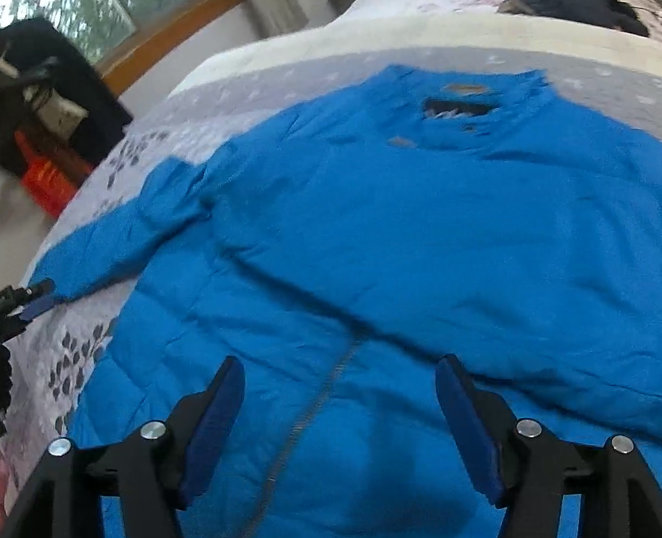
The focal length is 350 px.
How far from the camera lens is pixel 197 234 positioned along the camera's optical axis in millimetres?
296

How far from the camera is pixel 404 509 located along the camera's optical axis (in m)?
0.127

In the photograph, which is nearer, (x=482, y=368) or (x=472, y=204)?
(x=482, y=368)

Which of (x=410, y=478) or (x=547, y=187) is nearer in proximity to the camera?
(x=410, y=478)

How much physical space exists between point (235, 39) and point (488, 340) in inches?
82.01

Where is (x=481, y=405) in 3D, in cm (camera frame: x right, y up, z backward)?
(4.0, -3.7, -8.1)

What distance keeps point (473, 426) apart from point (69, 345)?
44.3 centimetres

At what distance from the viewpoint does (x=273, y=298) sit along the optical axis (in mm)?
228

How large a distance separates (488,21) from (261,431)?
23.39 inches

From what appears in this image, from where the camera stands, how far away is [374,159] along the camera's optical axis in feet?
0.859

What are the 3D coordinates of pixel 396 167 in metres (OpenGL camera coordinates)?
(0.049, 0.075, -0.249)

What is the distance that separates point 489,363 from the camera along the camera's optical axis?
0.154 metres

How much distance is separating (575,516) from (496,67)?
41.0 cm

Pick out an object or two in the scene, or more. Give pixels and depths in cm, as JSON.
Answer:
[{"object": "large bright blue jacket", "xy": [430, 246], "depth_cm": 20.2}]

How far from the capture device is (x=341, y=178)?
0.847 feet

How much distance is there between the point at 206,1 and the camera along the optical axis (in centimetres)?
138.9

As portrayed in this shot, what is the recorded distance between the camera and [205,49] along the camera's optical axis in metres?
1.502

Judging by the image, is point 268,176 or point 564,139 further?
point 268,176
